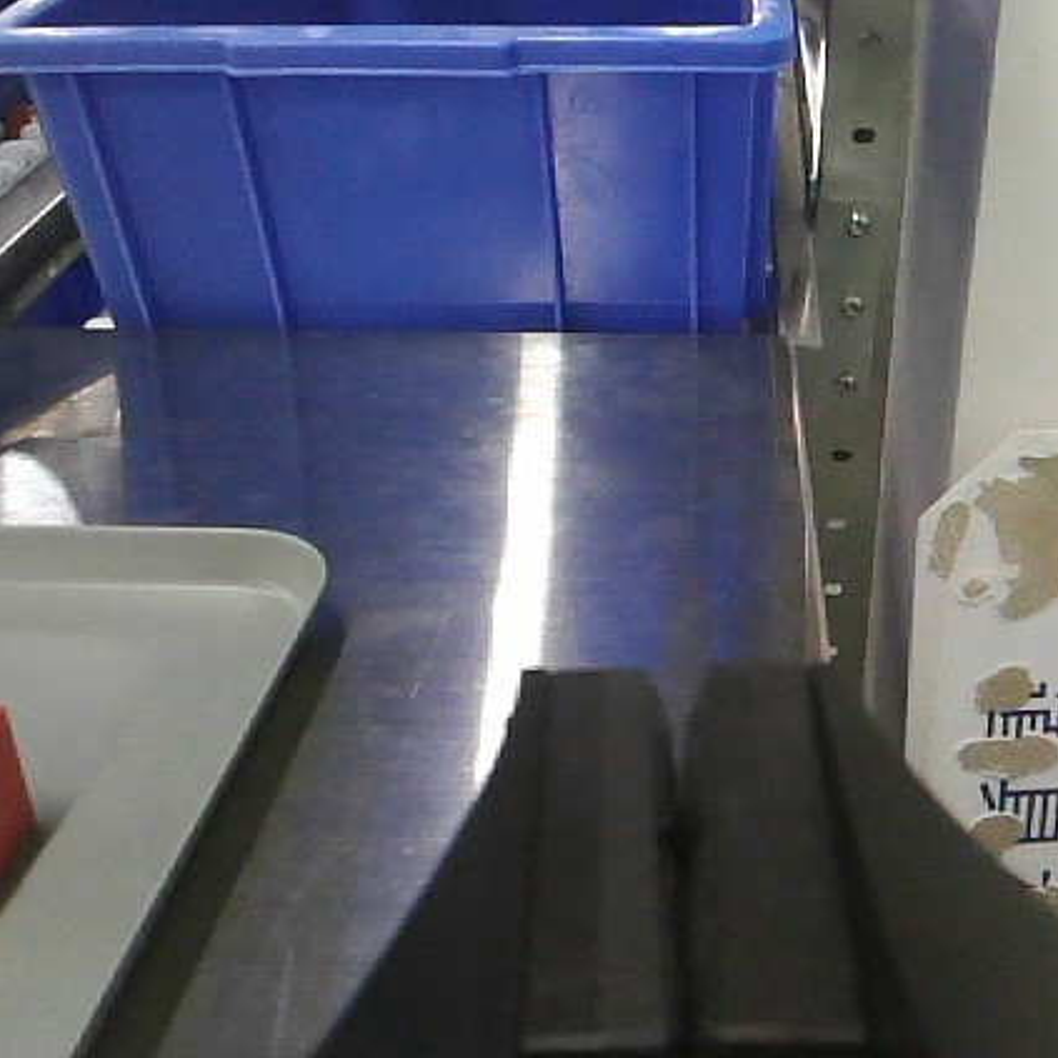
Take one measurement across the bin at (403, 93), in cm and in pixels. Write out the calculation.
Actual span ≈ 30.9 cm
Endpoints: (36, 93), (774, 93)
Span in the image = 774 − 36 = 738 px
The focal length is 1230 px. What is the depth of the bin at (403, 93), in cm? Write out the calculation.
Distance from the camera = focal length × actual span ÷ span in the image = 1230 × 30.9 ÷ 738 = 51.5 cm
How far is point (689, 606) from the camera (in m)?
0.367
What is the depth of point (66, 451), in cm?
46.1
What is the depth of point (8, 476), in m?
0.444
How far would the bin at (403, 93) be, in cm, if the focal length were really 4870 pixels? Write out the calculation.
Distance from the camera = focal length × actual span ÷ span in the image = 4870 × 30.9 ÷ 738 = 203.9 cm
